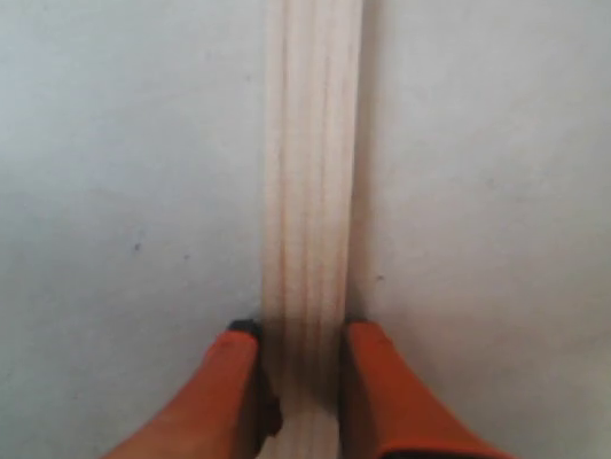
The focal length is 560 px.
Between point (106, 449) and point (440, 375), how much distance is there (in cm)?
7.9

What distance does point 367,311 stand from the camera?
0.122 metres

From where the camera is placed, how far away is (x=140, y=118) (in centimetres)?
11.6

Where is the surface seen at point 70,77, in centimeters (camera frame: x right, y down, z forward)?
(-4.8, -3.1, 11.5)

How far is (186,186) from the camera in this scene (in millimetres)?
118

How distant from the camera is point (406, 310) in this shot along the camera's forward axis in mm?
121

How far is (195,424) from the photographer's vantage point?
0.256ft

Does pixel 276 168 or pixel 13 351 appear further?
pixel 13 351

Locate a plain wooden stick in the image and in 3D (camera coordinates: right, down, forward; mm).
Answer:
(311, 168), at (1, -12, 109)

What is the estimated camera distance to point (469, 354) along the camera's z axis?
0.123 metres

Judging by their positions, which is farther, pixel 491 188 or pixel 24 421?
pixel 24 421

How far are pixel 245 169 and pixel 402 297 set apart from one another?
43 millimetres

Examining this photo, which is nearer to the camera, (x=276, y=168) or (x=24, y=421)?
(x=276, y=168)

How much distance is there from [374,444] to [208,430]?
23 mm

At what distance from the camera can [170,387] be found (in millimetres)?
129

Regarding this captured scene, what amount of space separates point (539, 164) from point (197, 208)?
70 millimetres

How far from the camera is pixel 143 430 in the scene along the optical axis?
0.076 metres

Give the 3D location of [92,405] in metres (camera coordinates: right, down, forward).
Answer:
(-0.049, 0.040, 0.132)
